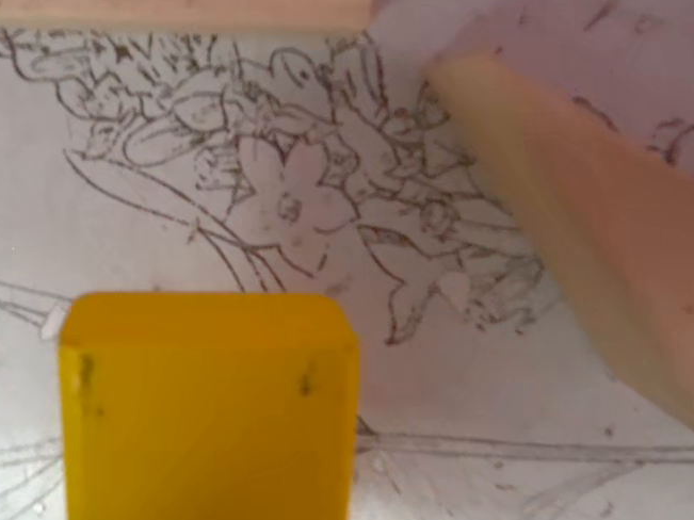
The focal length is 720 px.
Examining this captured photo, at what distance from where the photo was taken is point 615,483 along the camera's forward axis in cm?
13.9

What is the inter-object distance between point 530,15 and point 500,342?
50 mm

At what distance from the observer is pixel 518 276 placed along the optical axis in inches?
5.13

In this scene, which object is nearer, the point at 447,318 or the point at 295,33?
the point at 295,33

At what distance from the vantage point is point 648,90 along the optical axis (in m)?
0.128

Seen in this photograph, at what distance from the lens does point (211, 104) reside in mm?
118

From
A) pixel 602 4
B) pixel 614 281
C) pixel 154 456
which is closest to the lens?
pixel 154 456

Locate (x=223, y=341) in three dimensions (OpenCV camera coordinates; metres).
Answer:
(-0.013, 0.008, 0.071)

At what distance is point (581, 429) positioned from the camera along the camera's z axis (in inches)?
5.37

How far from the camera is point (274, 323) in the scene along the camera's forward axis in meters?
0.075

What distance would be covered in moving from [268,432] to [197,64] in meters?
0.066

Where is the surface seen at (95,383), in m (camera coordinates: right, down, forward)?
(-0.025, 0.011, 0.067)

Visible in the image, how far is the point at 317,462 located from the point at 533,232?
62 mm

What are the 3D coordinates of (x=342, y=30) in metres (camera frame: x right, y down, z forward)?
(-0.002, -0.030, 0.106)

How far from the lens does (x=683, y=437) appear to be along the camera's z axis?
0.139 m

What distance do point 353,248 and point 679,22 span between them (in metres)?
0.059

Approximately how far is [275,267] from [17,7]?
0.183 ft

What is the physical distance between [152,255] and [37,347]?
0.027 meters

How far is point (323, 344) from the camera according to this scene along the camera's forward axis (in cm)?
7.2

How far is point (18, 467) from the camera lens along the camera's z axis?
0.124 meters

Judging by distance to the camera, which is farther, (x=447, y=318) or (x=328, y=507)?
(x=447, y=318)

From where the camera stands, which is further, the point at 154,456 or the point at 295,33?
the point at 295,33

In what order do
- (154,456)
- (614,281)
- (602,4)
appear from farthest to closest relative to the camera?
(602,4) > (614,281) > (154,456)
